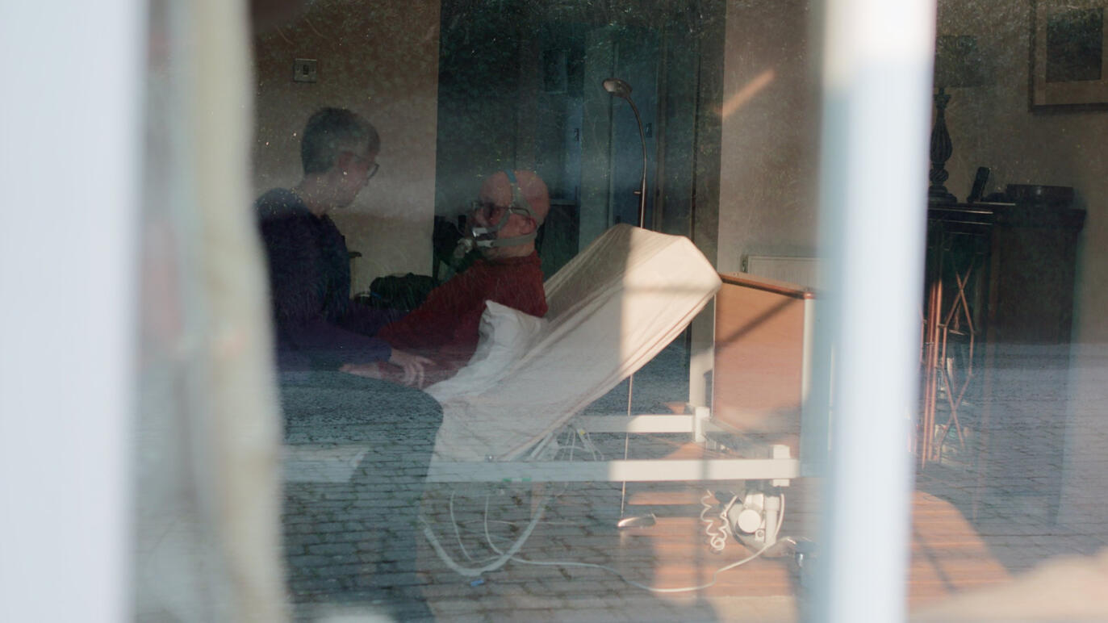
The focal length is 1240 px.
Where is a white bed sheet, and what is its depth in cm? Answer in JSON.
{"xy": [585, 341], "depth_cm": 350.9}
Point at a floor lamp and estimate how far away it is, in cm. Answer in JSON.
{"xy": [624, 94], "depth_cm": 462.4}
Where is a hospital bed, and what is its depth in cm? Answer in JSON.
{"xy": [599, 358], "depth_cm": 348.2}
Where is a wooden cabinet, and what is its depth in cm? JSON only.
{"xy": [1000, 344], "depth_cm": 410.1}
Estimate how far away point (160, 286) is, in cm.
186.8
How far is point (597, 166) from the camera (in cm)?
463.6
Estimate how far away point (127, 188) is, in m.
1.772
